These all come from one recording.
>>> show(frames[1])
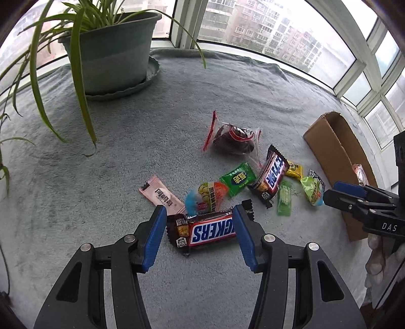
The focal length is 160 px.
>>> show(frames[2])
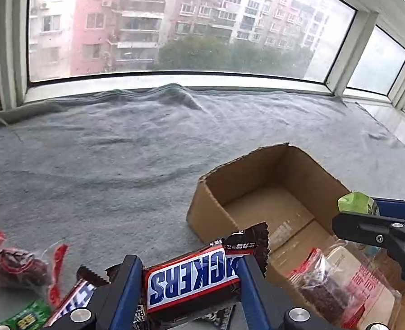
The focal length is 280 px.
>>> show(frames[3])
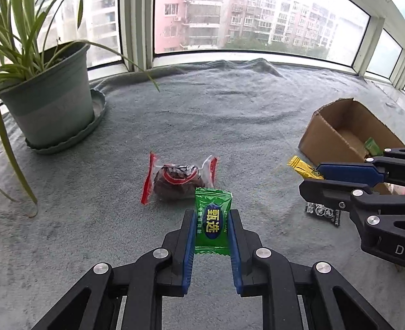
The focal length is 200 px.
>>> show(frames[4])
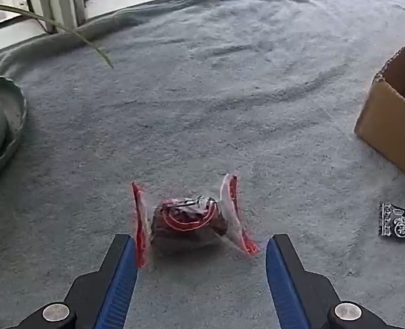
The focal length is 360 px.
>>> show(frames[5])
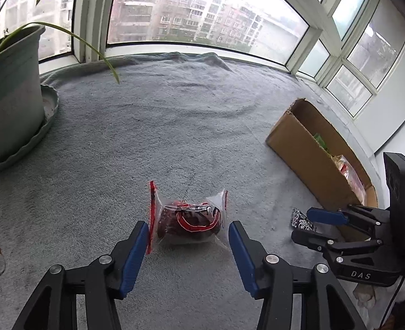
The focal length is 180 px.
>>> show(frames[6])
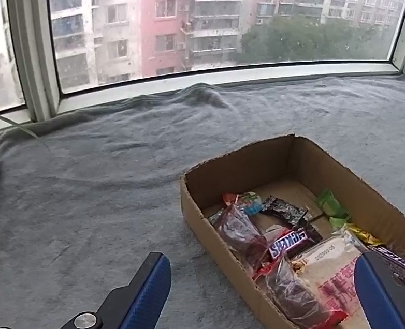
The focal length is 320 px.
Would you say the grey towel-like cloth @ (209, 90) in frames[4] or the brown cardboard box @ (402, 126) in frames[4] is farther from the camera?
The grey towel-like cloth
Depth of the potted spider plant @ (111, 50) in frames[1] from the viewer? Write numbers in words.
One hundred twenty-one millimetres
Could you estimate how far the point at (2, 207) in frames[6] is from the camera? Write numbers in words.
Three hundred sixty-seven millimetres
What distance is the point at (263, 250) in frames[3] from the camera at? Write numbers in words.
Seventy-seven millimetres
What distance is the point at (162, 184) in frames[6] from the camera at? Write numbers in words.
Four hundred three millimetres
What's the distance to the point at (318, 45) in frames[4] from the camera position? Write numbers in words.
Three hundred eighty-six millimetres
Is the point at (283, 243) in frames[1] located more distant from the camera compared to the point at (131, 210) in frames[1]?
No
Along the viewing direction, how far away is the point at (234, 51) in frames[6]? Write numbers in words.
Six hundred sixteen millimetres
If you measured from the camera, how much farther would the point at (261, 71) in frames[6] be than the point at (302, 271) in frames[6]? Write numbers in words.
Three hundred eighty-five millimetres
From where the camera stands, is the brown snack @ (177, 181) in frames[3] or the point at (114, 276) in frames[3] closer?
The point at (114, 276) in frames[3]
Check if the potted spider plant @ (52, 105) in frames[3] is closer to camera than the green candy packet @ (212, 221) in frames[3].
No
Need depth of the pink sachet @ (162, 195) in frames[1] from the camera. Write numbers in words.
One hundred forty-four millimetres
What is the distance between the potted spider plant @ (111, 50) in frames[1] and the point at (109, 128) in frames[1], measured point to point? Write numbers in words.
Ninety-nine millimetres
